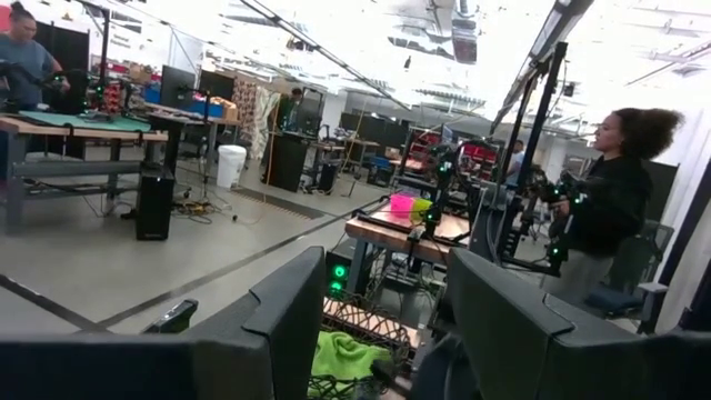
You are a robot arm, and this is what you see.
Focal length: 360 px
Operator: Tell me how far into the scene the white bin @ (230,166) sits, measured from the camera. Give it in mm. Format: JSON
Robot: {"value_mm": 5464}
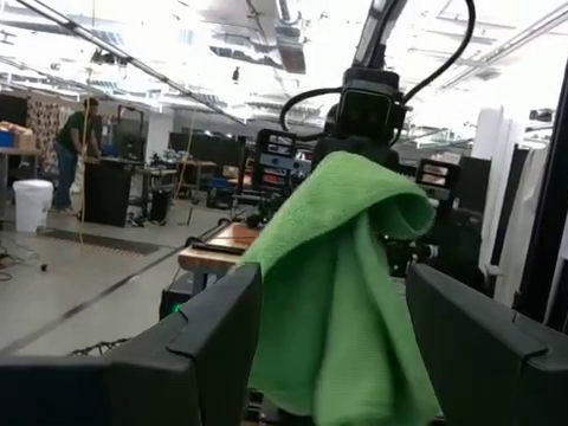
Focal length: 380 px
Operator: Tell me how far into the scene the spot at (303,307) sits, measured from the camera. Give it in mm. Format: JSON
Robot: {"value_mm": 174}
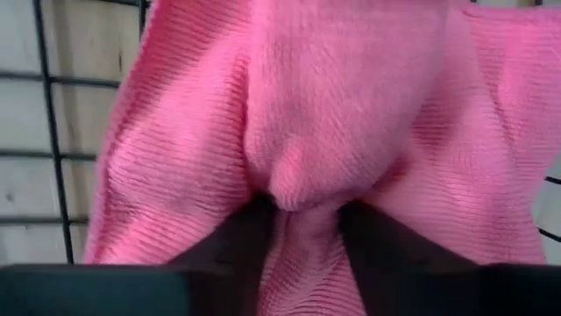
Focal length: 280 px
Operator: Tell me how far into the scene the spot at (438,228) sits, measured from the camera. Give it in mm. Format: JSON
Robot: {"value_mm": 105}
